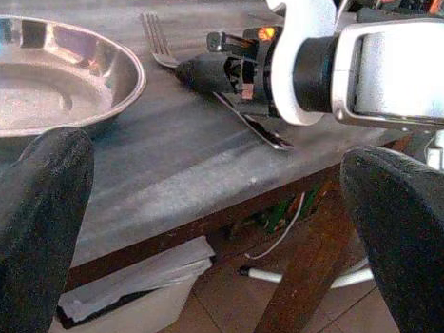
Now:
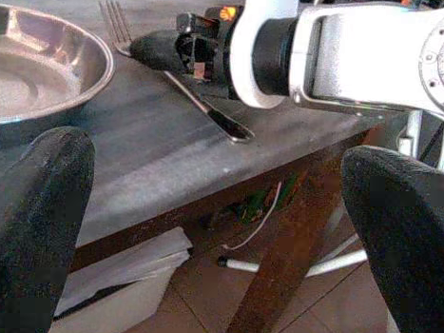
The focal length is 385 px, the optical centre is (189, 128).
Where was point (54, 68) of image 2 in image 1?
[88, 80]
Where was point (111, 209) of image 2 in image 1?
[143, 216]
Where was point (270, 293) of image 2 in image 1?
[293, 304]
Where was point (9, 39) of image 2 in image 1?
[46, 52]
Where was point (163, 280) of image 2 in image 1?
[185, 287]
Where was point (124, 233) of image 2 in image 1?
[155, 239]
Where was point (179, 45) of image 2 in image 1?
moved
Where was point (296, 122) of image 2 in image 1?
[322, 132]
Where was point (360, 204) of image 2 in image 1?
on the gripper
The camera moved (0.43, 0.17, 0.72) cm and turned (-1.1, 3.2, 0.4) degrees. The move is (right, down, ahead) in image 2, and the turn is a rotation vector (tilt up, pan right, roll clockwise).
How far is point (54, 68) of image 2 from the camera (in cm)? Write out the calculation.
Same point in image 1: (88, 80)
Lens distortion: small
Without the rotation = (88, 80) rotated by (1.1, -3.2, -0.4) degrees = (64, 72)
Parallax in x = 64 − 54 = 10 px
Pixels from centre = 64 − 189 = -125 px
Depth = (focal length × move right − pixels from centre × move ahead) ÷ parallax = (385 × 0.43 − (-125) × 0.72) ÷ 10 = (165.55 − (-90)) ÷ 10 = 255.55 ÷ 10 = 25.6 cm
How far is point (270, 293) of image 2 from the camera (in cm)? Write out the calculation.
Same point in image 1: (293, 304)
Lens distortion: small
Without the rotation = (293, 304) rotated by (1.1, -3.2, -0.4) degrees = (271, 292)
Parallax in x = 271 − 270 = 1 px, too small to triangulate
Depth ≈ 69.0 cm
